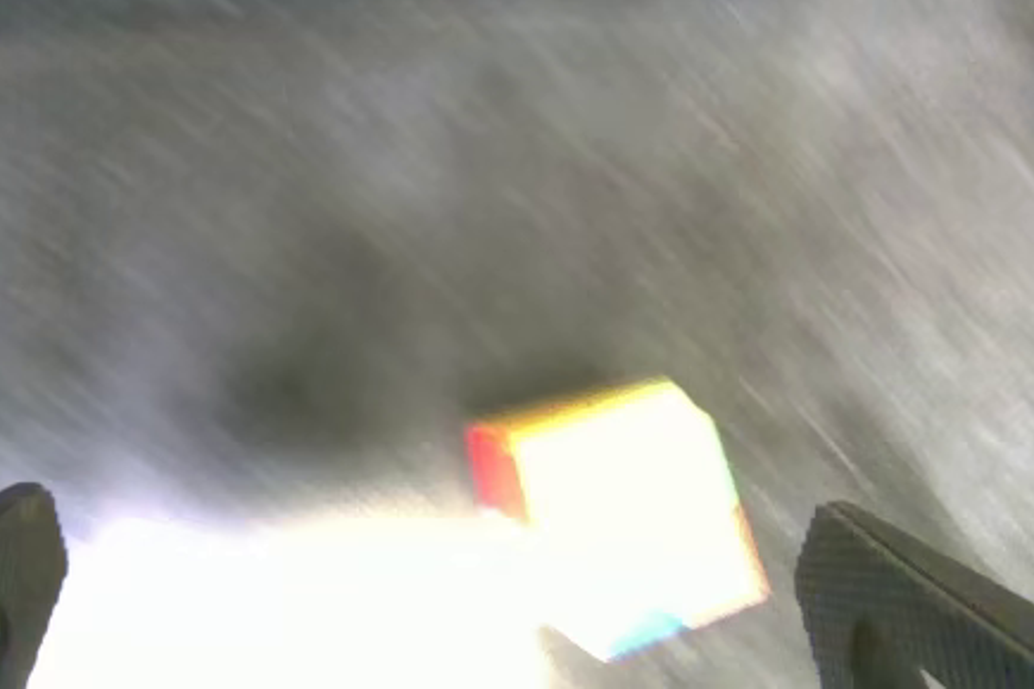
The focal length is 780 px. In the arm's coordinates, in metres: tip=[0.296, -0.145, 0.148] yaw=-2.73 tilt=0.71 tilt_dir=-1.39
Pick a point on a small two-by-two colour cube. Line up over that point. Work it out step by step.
Small two-by-two colour cube: at (602, 466)
Going straight down, the gripper lands at: (341, 453)
Error right in the image ≈ 0.072 m
Error up in the image ≈ -0.001 m
Image right, in the arm's axes = (cos(yaw), sin(yaw)) = (cos(-2.73), sin(-2.73)) = (-0.916, -0.400)
Image up, in the arm's axes = (-sin(yaw), cos(yaw)) = (0.400, -0.916)
Move = error right * image right + error up * image up = 0.072 * (-0.916, -0.400) + (-0.001) * (0.400, -0.916) = (-0.066, -0.028) m
Target = tip + move = (0.296, -0.145) + (-0.066, -0.028) = (0.230, -0.173) m
Length of the move = sqrt((-0.066)^2 + (-0.028)^2) = 0.072 m
Already lined up (within 0.02 m)? 0.072 >= 0.02, so no
